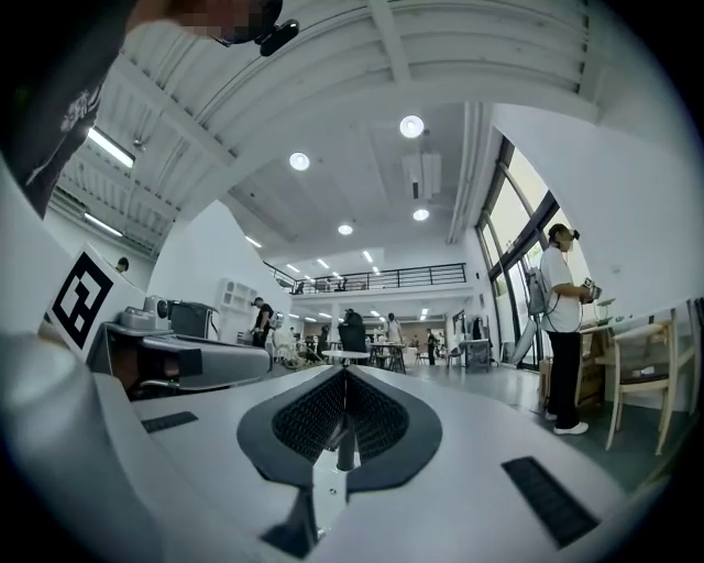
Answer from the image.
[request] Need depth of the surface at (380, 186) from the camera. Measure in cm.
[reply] about 486.8 centimeters
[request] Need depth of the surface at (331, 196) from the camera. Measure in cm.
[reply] about 540.8 centimeters
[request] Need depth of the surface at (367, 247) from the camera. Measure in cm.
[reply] about 677.6 centimeters
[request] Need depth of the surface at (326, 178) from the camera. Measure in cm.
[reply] about 475.9 centimeters
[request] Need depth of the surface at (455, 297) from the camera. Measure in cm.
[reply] about 512.2 centimeters
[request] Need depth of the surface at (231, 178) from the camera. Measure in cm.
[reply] about 142.1 centimeters
